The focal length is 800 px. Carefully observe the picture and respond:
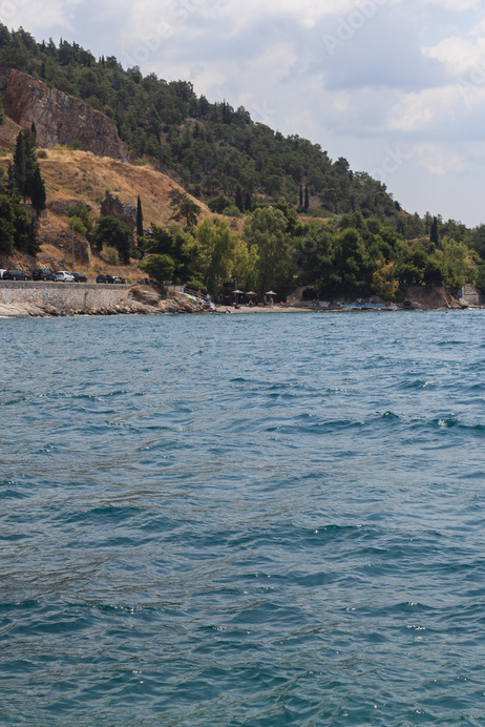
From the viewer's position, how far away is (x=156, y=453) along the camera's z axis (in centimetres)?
1929

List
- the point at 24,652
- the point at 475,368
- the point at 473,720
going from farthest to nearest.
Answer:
the point at 475,368 → the point at 24,652 → the point at 473,720

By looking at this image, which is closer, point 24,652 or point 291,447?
point 24,652

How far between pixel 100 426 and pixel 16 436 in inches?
100

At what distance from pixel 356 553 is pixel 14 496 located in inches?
275

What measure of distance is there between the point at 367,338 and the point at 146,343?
2068cm

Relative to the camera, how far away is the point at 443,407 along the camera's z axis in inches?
1055

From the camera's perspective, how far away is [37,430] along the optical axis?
22.6 meters

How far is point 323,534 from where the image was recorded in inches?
502

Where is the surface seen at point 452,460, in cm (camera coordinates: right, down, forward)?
(478, 221, 1793)

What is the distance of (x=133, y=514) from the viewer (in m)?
14.1

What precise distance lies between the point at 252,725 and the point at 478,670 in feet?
8.13

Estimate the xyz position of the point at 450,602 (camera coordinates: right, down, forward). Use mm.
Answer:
(2592, 2974, 9782)

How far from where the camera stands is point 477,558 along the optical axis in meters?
11.3

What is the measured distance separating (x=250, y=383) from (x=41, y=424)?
12.2 m

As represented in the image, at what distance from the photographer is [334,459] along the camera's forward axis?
18.3 m

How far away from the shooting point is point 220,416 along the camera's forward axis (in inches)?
989

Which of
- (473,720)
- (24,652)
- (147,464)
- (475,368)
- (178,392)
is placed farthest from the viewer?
(475,368)

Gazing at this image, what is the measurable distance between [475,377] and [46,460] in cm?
2338

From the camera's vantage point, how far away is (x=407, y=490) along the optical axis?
15.5m

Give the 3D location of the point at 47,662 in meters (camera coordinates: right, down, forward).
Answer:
(-2.07, 3.18, 8.49)

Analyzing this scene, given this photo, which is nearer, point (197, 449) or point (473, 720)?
point (473, 720)

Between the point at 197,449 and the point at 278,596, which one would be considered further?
the point at 197,449
